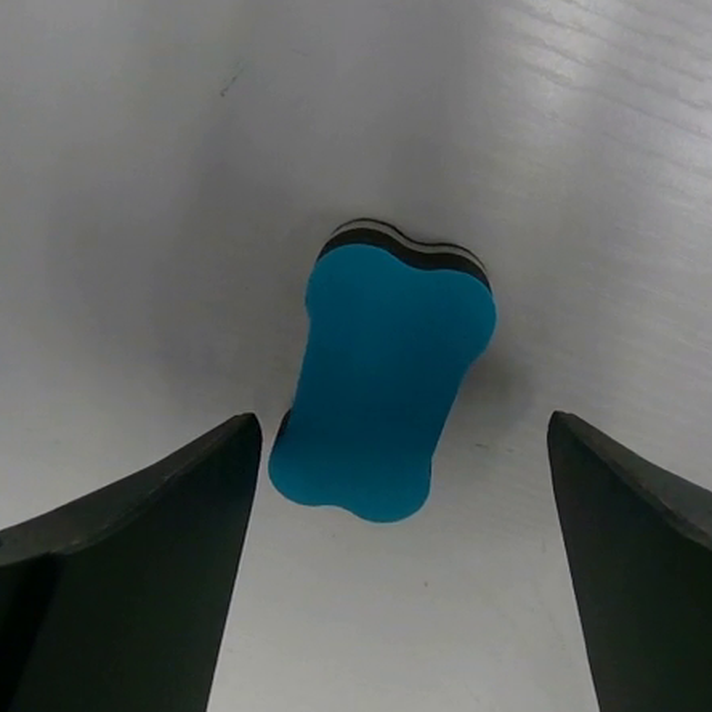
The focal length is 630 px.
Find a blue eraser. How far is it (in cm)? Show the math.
Pixel: (400, 307)
Endpoints: (305, 354), (458, 392)
Apparent size = √((458 − 305)² + (392 − 354)²) = 158 px
Physical size ≈ 3.5 cm
Distance from the camera = focal length × physical size / apparent size = 630 × 3.5 / 158 = 14.0 cm
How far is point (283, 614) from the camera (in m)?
0.212
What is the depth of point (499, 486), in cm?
17.8
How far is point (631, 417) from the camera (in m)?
0.164
